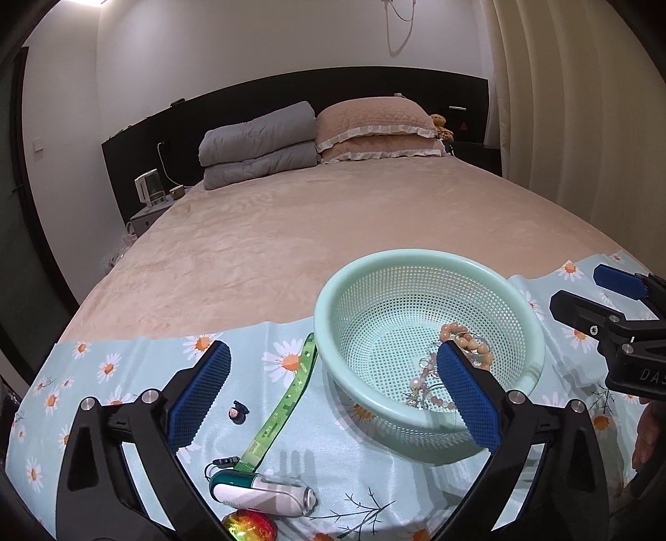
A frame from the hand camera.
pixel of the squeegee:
can't see any squeegee
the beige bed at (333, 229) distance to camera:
530 mm
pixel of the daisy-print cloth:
(124, 362)
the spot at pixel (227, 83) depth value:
1242 mm
